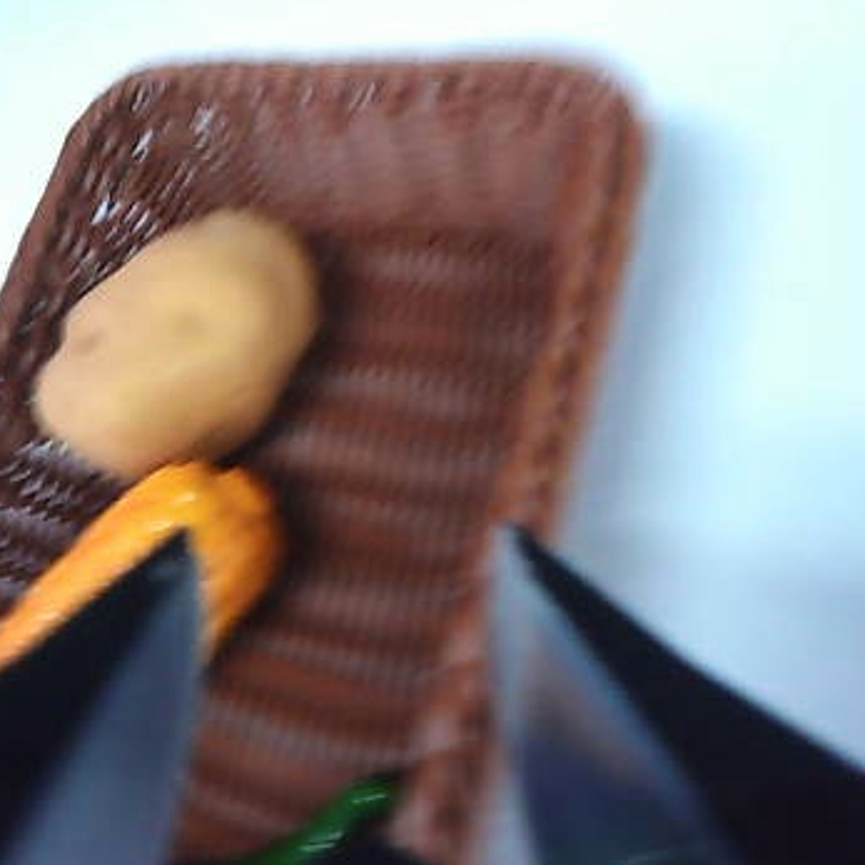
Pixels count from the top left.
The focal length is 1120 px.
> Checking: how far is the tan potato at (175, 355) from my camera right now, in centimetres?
31.3
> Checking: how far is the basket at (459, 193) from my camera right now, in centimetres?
35.5
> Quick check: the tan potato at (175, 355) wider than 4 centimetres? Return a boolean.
true
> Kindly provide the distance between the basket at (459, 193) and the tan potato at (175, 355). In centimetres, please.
10.6
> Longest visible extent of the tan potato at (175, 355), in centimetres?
8.7
